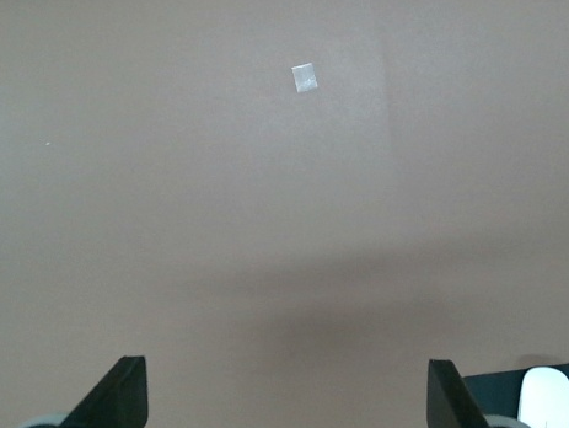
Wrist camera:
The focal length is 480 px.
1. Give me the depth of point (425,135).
~21.1 in
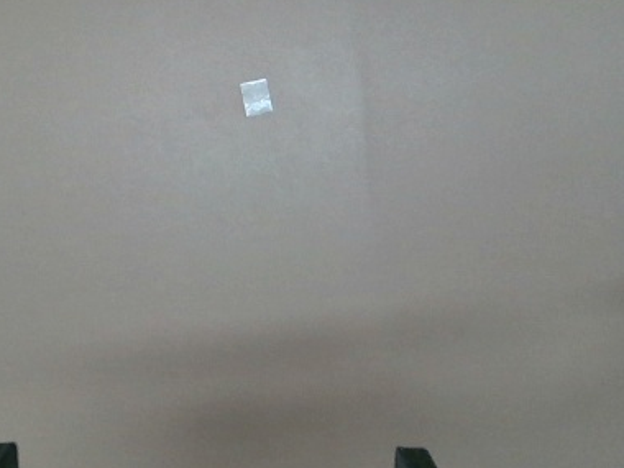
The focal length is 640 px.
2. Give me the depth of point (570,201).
~22.6 in
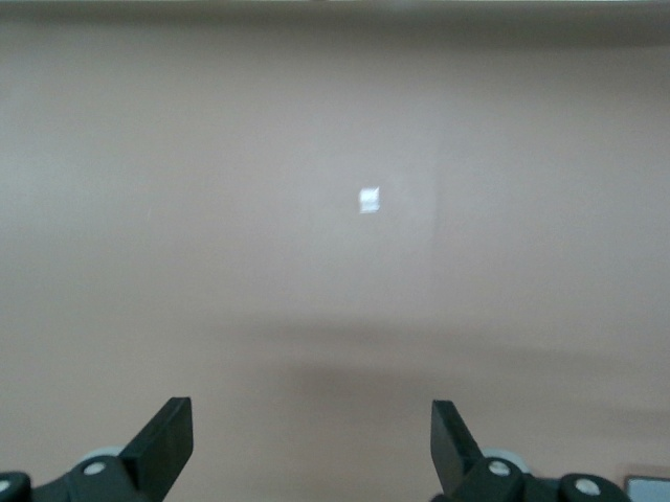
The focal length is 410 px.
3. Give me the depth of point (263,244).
~22.7 in
